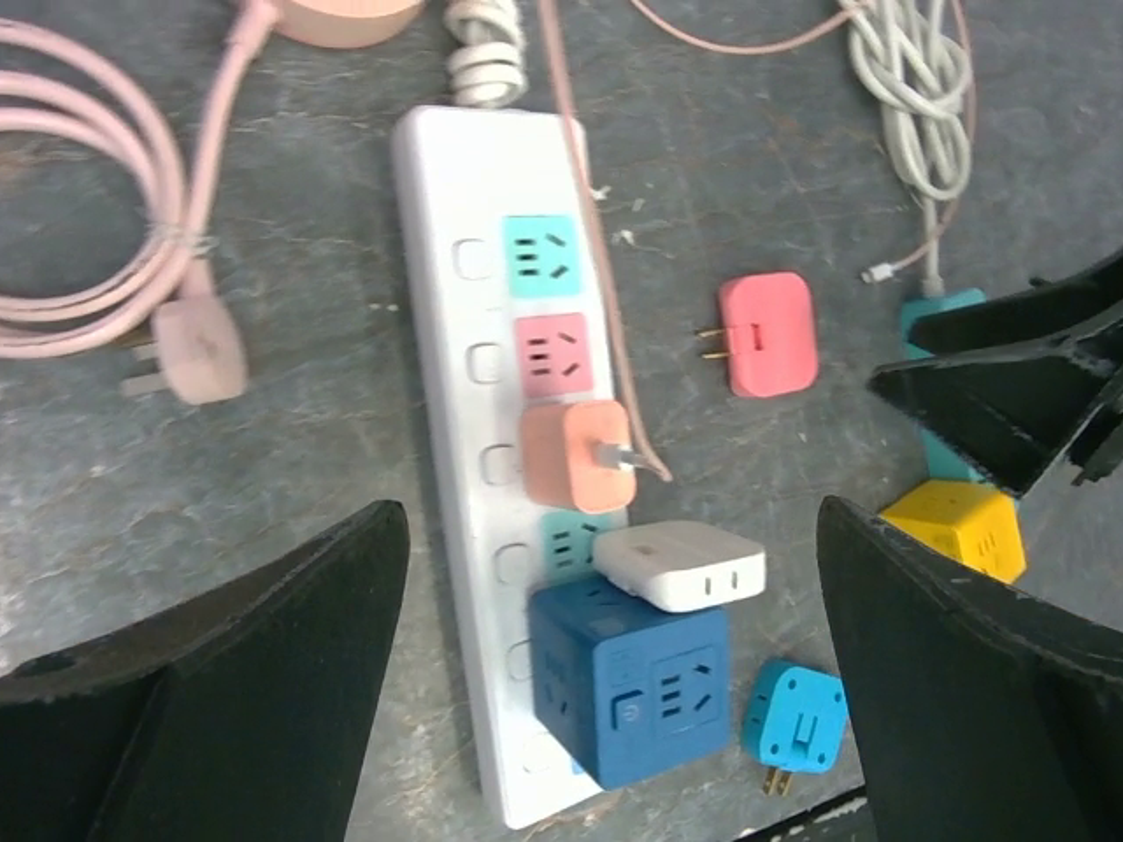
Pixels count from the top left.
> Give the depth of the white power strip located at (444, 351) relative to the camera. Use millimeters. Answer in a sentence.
The white power strip located at (444, 351) has a depth from the camera of 299 mm.
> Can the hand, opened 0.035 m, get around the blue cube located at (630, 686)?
no
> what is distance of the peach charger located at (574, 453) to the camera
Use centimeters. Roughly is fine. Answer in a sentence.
Measured from the camera, the peach charger located at (574, 453) is 28 cm away.
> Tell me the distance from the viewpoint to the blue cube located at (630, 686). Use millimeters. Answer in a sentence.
The camera sees the blue cube located at (630, 686) at a depth of 274 mm.
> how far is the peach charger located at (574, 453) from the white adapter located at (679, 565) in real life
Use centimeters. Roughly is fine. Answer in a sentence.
The estimated distance from the peach charger located at (574, 453) to the white adapter located at (679, 565) is 6 cm.
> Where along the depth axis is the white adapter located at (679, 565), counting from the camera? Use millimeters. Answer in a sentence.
Along the camera's viewing axis, the white adapter located at (679, 565) is 288 mm out.
